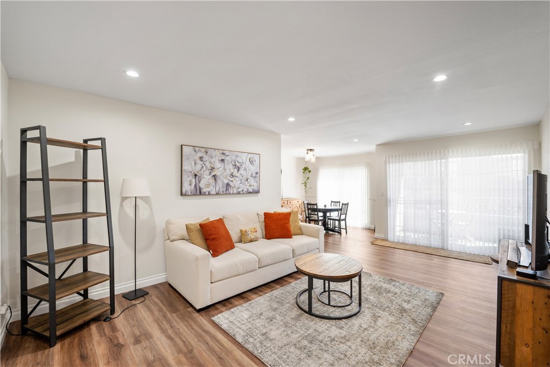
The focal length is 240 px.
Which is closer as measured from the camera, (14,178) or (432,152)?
(14,178)

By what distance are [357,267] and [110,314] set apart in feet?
8.80

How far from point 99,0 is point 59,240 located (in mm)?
2529

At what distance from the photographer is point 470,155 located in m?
4.88

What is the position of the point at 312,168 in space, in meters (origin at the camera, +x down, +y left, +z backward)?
(-0.58, -1.46, -9.23)

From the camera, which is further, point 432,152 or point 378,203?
point 378,203

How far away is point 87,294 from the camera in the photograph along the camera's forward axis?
272 centimetres

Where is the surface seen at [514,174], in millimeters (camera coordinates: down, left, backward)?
(-168, -4416, -4406)

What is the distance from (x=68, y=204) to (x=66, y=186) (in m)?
0.21

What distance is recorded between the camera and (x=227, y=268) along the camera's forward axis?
2.85m

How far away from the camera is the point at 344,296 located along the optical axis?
3.00 metres

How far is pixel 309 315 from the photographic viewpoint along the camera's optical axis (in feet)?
8.39

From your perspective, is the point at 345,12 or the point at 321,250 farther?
the point at 321,250

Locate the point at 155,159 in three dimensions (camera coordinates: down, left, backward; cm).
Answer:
(-34, 168, -337)

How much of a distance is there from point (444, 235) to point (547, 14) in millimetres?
4779

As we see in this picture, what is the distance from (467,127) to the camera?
14.4ft

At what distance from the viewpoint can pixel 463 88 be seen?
264 centimetres

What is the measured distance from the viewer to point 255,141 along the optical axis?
4629 millimetres

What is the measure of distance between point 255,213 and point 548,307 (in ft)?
11.3

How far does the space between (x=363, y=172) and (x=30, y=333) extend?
312 inches

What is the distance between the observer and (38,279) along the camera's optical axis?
8.33ft

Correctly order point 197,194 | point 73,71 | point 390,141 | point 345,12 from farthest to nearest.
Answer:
point 390,141
point 197,194
point 73,71
point 345,12

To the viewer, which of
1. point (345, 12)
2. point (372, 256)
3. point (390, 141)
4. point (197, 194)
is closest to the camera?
point (345, 12)
